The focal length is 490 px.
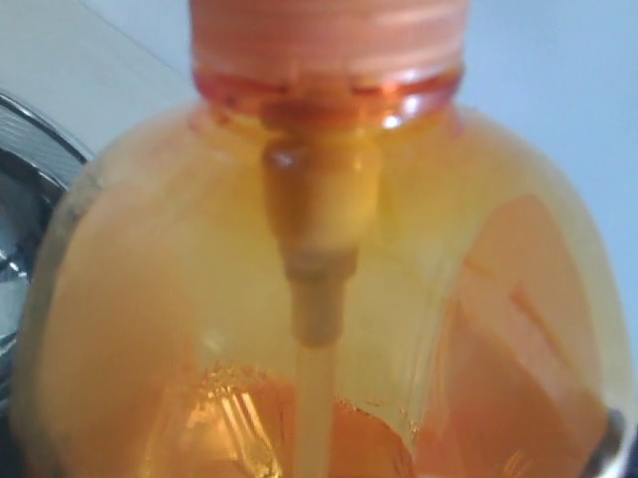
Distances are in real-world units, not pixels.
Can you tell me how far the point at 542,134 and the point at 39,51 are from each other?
436 mm

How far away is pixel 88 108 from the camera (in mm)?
386

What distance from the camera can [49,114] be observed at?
1.165ft

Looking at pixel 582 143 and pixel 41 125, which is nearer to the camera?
pixel 41 125

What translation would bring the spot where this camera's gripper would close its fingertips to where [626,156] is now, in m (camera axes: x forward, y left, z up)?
(0.310, -0.269, 0.085)

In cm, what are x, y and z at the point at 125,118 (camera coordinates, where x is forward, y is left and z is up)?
(40.3, 15.7, 8.1)

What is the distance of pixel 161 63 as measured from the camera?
1.691ft

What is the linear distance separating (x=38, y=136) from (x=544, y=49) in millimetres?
383

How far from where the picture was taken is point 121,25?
0.517m

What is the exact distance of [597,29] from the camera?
0.399 metres

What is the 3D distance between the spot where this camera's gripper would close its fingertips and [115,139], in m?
0.311

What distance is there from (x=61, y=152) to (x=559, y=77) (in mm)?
385

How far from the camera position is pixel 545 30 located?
16.12 inches

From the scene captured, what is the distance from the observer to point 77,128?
1.181ft

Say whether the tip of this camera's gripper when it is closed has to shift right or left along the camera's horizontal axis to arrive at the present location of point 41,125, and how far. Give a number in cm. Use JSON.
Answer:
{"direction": "left", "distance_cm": 13.3}

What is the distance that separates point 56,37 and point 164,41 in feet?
0.342

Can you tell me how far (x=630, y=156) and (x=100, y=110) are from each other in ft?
1.465

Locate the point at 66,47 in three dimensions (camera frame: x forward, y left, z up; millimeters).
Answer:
(435, 221, 150)

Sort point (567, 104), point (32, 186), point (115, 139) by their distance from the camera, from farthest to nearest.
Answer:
point (567, 104) → point (115, 139) → point (32, 186)

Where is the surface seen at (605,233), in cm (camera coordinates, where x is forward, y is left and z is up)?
(46.3, -26.8, -1.5)

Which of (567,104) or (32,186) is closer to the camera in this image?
(32,186)

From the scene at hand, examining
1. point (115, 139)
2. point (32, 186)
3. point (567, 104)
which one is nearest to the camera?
point (32, 186)

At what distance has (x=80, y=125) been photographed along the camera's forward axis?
364mm

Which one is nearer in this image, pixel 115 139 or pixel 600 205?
pixel 115 139

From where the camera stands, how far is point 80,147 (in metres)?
0.245

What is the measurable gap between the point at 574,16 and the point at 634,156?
0.132 meters
